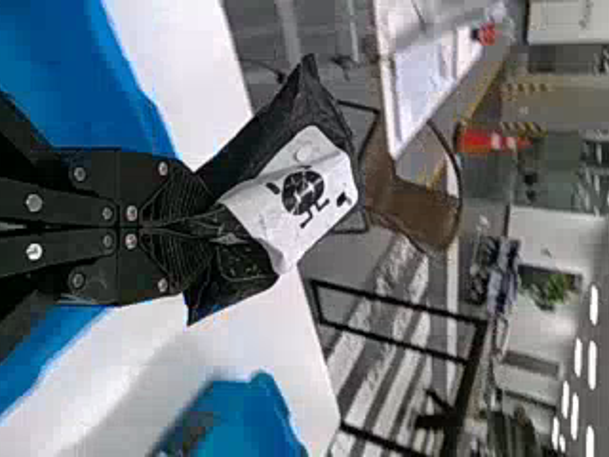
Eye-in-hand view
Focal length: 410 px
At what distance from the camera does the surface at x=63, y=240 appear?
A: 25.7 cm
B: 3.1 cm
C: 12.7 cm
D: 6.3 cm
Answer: C
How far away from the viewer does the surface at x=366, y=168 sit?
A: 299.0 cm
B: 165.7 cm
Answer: B
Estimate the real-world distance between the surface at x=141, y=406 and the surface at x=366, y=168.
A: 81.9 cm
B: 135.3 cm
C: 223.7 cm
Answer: B
